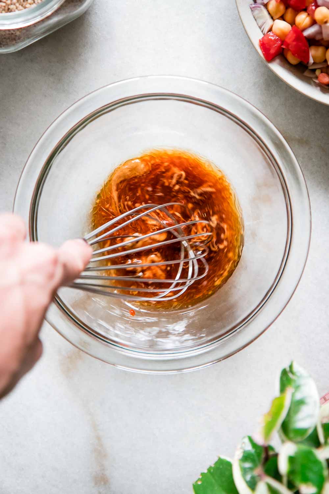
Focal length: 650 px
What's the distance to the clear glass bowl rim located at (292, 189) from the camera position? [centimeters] approximately 44.0 centimeters
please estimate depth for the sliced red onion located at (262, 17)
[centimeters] approximately 45.8 centimeters
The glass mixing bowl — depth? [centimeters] approximately 45.4 centimeters
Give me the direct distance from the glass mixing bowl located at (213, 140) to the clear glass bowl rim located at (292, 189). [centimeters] approximately 6.4 centimeters
